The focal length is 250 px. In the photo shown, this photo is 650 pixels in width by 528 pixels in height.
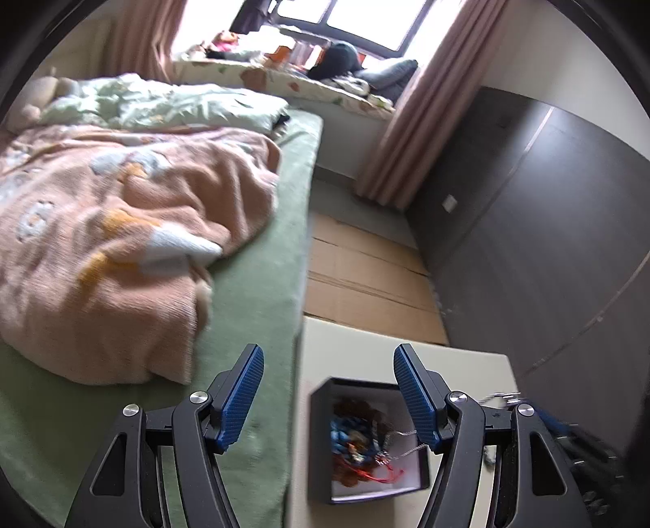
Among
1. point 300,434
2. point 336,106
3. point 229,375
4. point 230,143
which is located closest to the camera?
point 229,375

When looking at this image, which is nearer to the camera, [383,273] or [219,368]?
[219,368]

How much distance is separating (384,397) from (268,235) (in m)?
0.295

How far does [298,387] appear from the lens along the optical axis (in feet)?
0.825

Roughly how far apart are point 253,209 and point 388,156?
1295mm

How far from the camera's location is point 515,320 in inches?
28.14

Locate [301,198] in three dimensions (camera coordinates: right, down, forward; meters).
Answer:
(-0.057, -0.185, 0.528)

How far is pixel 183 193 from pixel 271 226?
167mm

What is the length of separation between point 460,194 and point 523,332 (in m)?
0.838

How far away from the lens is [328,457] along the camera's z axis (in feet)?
0.532

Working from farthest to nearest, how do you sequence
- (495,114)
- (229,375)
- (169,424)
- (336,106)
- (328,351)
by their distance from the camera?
1. (336,106)
2. (495,114)
3. (328,351)
4. (229,375)
5. (169,424)

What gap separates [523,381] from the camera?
0.602 m

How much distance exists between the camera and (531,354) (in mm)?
605

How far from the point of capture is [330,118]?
1.334 metres

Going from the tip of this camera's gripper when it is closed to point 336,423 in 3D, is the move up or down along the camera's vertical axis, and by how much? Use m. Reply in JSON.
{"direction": "down", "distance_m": 0.095}

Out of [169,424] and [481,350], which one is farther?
[481,350]

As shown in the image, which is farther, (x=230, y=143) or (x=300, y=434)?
(x=230, y=143)

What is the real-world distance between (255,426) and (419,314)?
102.2cm

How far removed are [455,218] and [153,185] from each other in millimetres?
1346

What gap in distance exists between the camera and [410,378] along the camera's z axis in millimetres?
92

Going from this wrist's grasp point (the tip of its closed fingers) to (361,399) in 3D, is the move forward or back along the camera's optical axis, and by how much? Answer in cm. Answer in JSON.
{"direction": "forward", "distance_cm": 11.4}

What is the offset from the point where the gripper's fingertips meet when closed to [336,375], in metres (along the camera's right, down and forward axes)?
(0.011, 0.073, 0.146)

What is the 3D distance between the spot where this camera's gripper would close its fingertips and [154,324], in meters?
0.141

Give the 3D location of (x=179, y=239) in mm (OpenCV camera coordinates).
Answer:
(-146, -43, 214)

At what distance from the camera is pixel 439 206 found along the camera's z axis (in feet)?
4.466

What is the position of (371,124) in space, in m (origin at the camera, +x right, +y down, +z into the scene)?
(0.282, -1.007, 1.354)

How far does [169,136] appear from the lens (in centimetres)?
45.3
